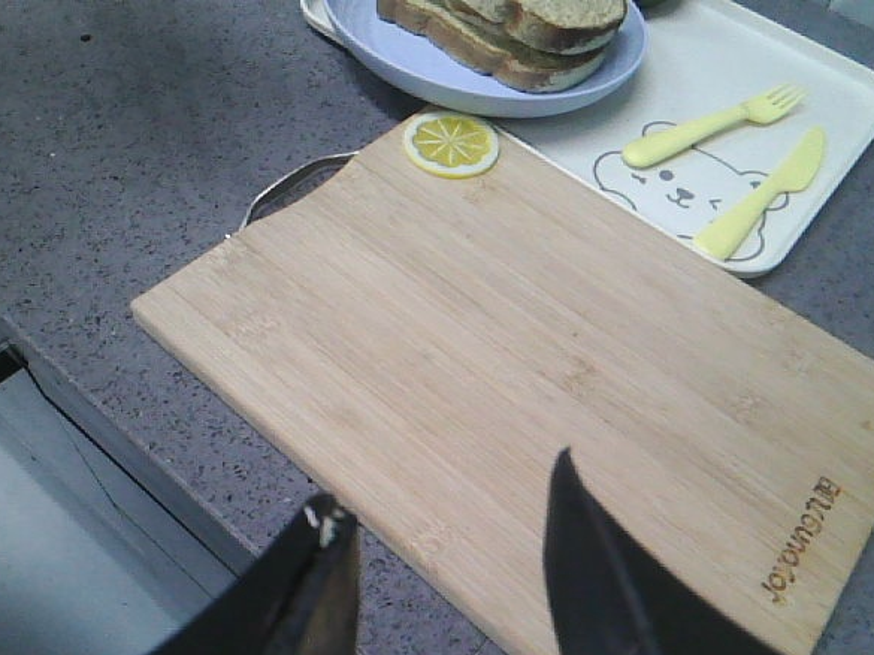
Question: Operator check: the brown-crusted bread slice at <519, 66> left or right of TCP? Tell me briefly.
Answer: In this image, the brown-crusted bread slice at <519, 66> sits on the gripper's right.

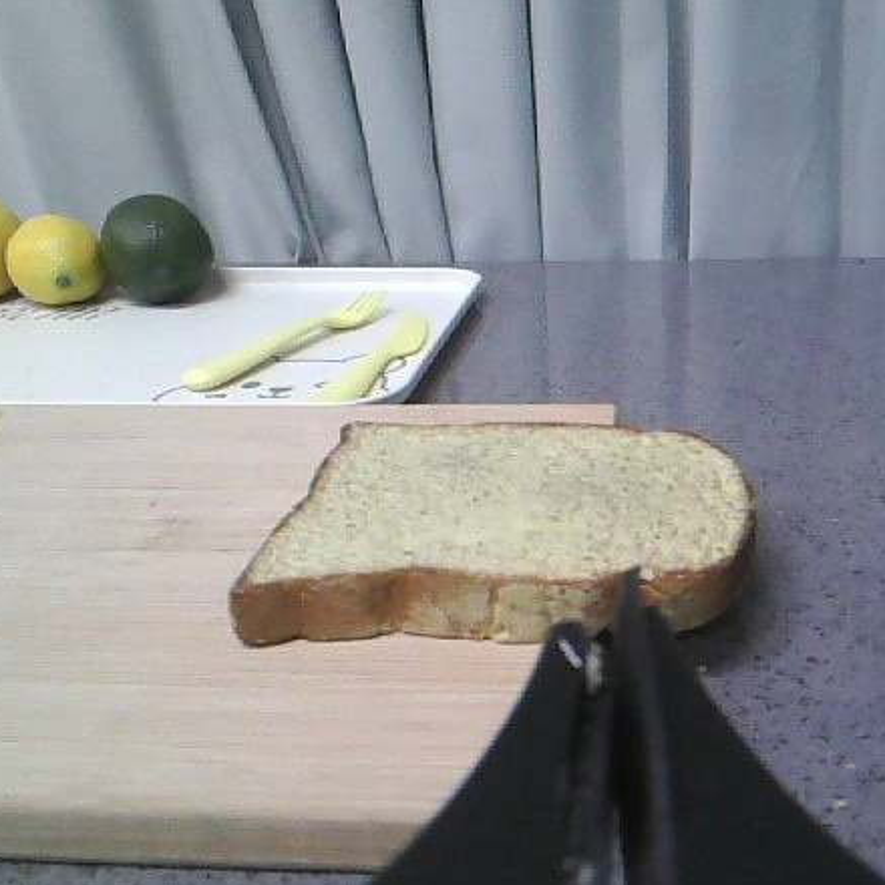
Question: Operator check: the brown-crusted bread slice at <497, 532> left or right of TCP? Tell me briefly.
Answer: In this image, the brown-crusted bread slice at <497, 532> sits on the gripper's left.

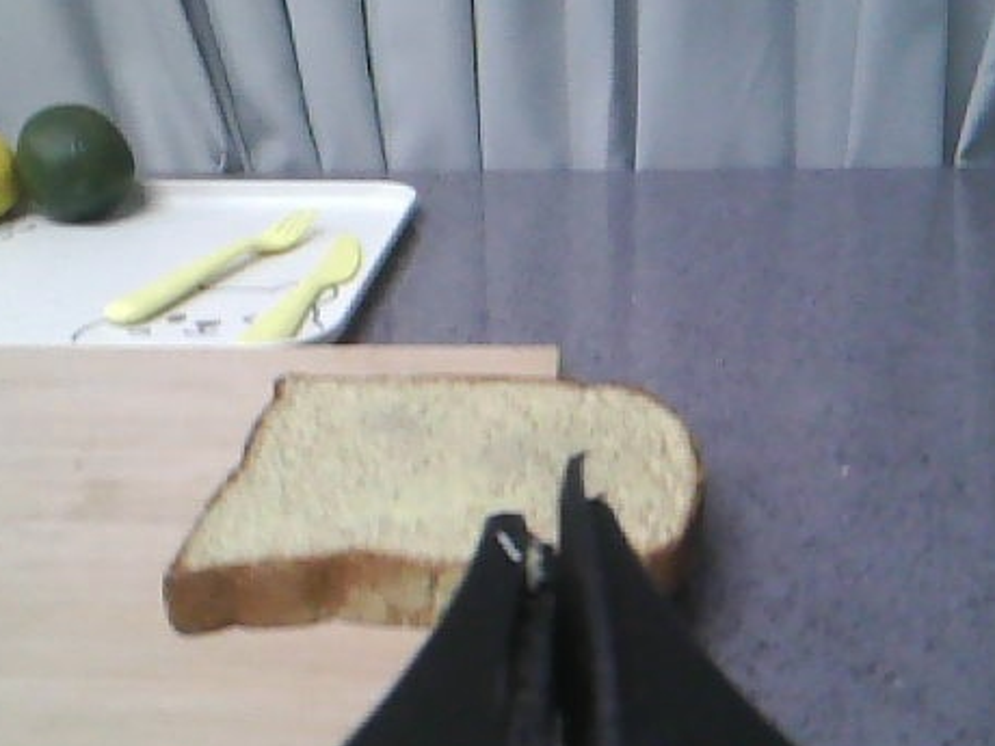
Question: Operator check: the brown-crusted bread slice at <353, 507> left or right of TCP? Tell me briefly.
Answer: In this image, the brown-crusted bread slice at <353, 507> sits on the gripper's left.

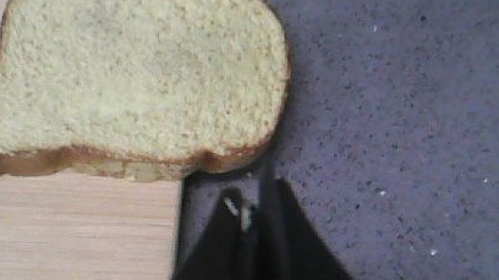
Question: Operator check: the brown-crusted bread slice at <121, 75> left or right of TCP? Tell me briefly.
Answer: In this image, the brown-crusted bread slice at <121, 75> sits on the gripper's left.

